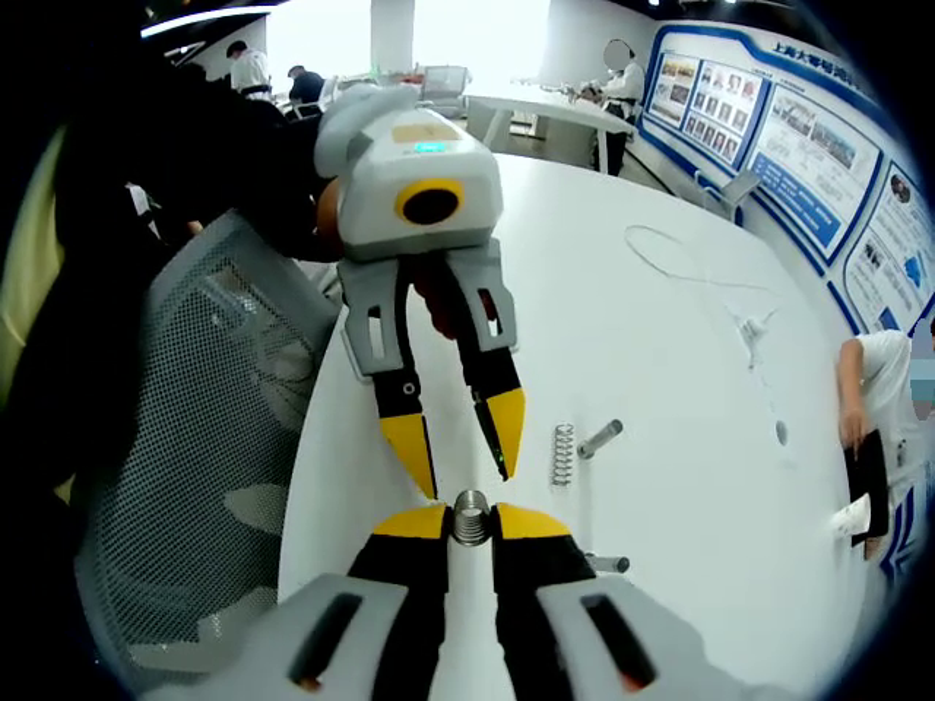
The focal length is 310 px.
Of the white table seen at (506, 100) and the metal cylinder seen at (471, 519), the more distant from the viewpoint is the white table.
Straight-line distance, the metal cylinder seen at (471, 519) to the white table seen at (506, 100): 2.18 m.
